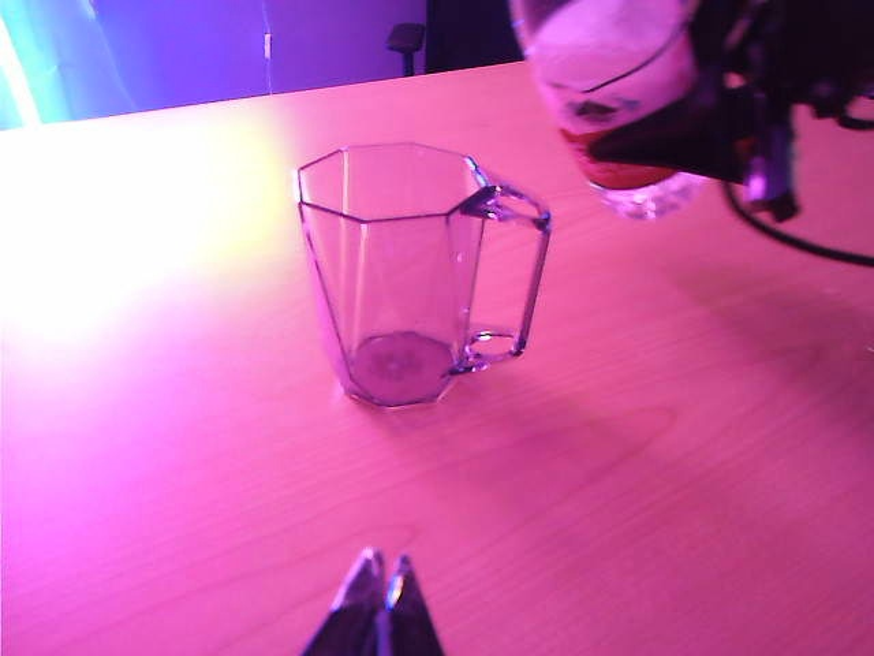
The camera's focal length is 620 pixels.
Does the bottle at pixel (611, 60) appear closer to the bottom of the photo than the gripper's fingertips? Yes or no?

no

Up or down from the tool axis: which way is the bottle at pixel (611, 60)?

up

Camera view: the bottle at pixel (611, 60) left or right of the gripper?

right

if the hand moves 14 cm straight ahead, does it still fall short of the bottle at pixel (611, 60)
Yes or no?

yes

